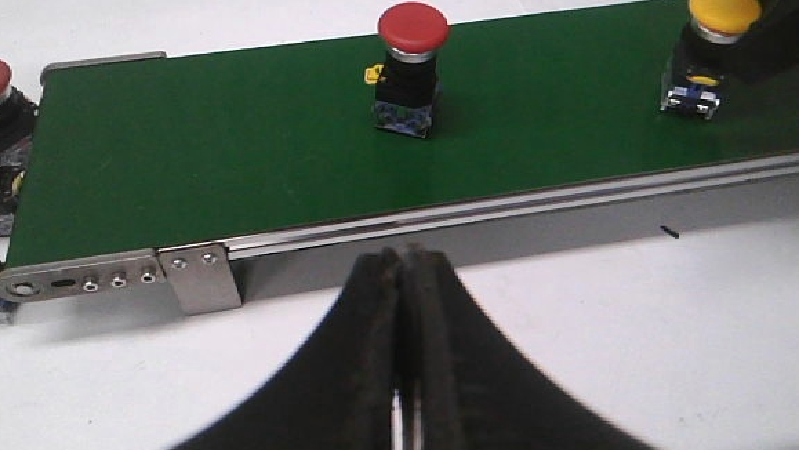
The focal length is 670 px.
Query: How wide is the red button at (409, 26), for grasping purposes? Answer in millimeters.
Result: 36
